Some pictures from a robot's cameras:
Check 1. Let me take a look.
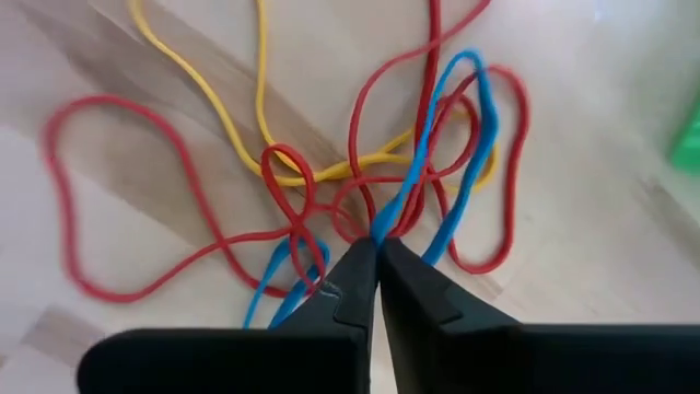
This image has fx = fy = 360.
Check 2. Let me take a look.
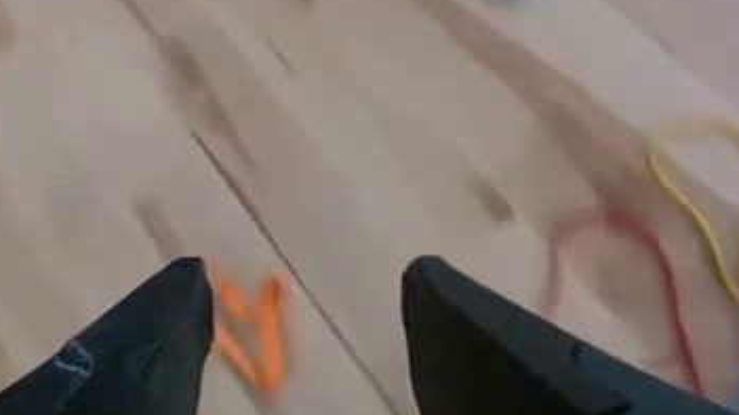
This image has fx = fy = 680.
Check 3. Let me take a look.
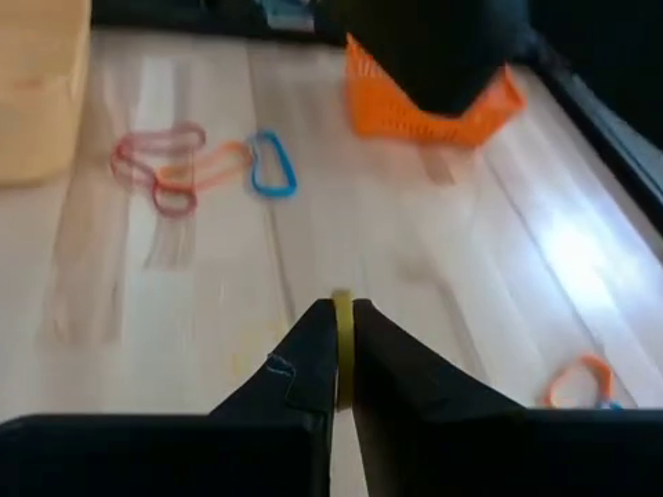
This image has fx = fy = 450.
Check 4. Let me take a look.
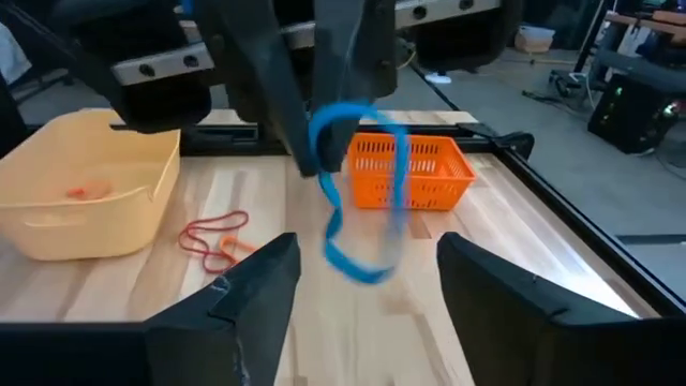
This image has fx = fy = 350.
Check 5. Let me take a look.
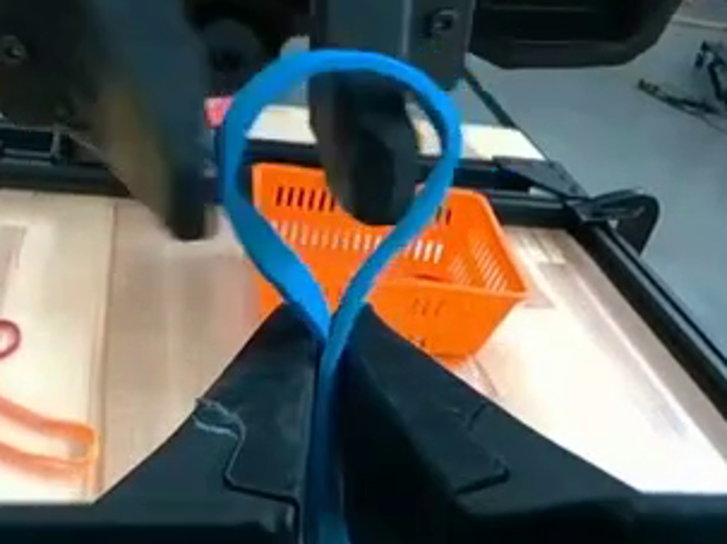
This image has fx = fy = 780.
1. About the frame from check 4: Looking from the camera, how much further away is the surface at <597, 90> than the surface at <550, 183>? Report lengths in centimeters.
275
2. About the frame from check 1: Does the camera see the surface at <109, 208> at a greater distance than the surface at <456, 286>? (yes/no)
yes
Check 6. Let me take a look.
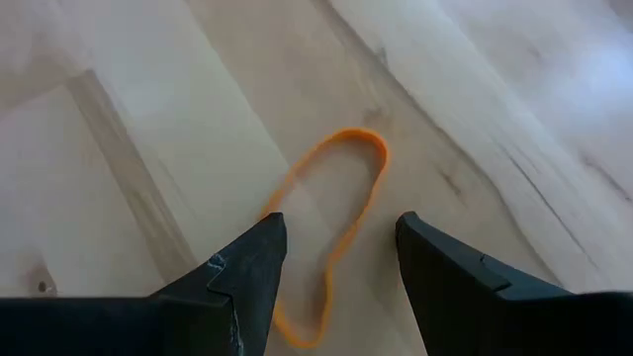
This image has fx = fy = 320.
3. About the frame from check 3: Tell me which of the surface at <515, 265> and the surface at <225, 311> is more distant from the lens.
surface at <515, 265>
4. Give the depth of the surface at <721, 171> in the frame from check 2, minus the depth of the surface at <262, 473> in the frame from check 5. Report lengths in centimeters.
21
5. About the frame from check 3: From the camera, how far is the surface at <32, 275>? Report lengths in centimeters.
25
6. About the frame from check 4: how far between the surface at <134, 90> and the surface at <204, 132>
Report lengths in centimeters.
40
